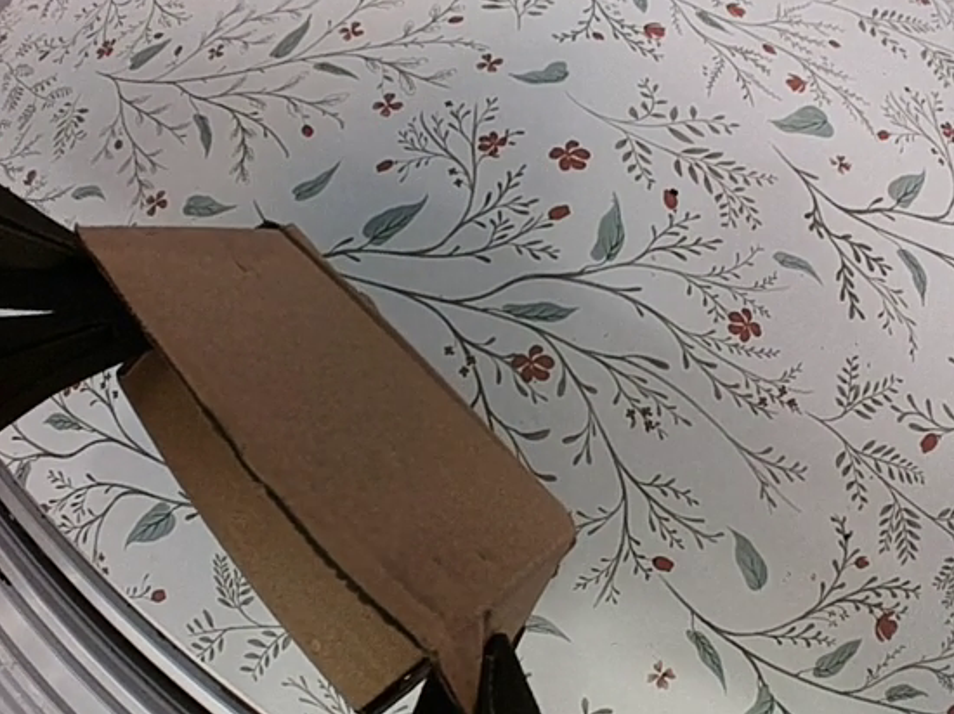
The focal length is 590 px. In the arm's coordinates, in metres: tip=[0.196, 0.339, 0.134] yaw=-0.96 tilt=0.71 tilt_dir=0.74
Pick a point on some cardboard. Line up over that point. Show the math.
Cardboard: pixel (378, 517)
Spot straight below the gripper: (509, 578)
Gap right in the image ≈ -0.015 m
Gap up in the image ≈ 0.026 m
Image right, in the arm's axes = (cos(yaw), sin(yaw)) = (cos(-0.96), sin(-0.96)) = (0.574, -0.819)
Image up, in the arm's axes = (-sin(yaw), cos(yaw)) = (0.819, 0.574)
Move = gap right × image right + gap up × image up = -0.015 × (0.574, -0.819) + 0.026 × (0.819, 0.574) = (0.013, 0.027) m
New position = tip + move = (0.196, 0.339) + (0.013, 0.027) = (0.209, 0.366) m
Length of the move = √(0.013² + 0.027²) = 0.030 m
Lined up before moving (within 0.02 m)? 0.030 ≥ 0.02, so no
